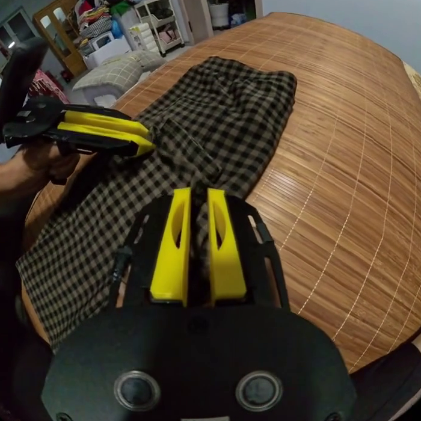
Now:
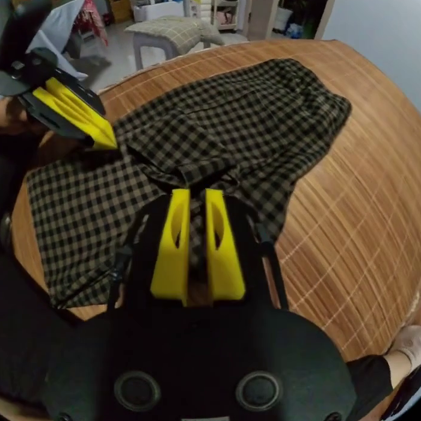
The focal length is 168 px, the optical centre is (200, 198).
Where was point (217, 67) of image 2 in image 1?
[142, 103]
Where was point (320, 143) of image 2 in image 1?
[261, 144]
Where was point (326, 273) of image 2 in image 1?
[308, 302]
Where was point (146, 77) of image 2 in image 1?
hidden
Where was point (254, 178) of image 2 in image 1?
hidden
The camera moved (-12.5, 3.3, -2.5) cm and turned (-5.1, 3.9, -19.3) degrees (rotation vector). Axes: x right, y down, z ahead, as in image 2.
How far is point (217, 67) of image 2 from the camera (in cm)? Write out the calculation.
Match in image 1: (142, 103)
Lens distortion: too large to triangulate
Estimated depth ≈ 37.4 cm
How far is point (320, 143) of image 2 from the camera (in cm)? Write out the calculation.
Match in image 1: (261, 144)
Lens distortion: too large to triangulate
Estimated depth ≈ 26.2 cm
